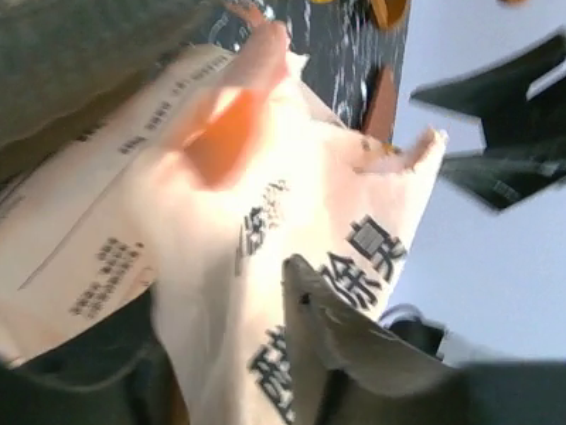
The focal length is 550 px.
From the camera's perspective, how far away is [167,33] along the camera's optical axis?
8.15 inches

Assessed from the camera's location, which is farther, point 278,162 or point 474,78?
point 474,78

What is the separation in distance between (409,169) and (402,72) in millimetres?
685

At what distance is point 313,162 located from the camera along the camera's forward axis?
217 mm

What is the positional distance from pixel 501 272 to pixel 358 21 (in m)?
0.502

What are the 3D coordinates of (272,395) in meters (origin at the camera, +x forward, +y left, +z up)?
(0.149, 0.003, -0.049)

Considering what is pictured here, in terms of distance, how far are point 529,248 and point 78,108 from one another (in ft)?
2.805

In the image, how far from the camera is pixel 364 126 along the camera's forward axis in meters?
0.718

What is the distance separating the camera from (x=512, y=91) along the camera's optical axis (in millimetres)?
445

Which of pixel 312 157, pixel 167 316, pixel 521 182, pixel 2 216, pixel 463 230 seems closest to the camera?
pixel 167 316

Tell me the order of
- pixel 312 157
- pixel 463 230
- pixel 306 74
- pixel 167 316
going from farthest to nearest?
pixel 463 230, pixel 306 74, pixel 312 157, pixel 167 316

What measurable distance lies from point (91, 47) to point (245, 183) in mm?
68

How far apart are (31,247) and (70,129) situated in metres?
0.043

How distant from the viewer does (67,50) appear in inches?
6.54

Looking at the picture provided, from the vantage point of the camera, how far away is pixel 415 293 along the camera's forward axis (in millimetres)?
998

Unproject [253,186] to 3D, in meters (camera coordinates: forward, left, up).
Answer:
(0.189, 0.010, 0.009)

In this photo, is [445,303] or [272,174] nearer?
[272,174]

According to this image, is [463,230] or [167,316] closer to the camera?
[167,316]

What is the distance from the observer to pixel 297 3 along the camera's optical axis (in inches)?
19.31

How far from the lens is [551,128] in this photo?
1.410ft

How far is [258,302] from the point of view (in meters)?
0.164

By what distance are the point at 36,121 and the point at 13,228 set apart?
1.40 inches

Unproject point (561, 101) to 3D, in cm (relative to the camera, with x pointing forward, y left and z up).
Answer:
(43.3, -21.4, 8.6)
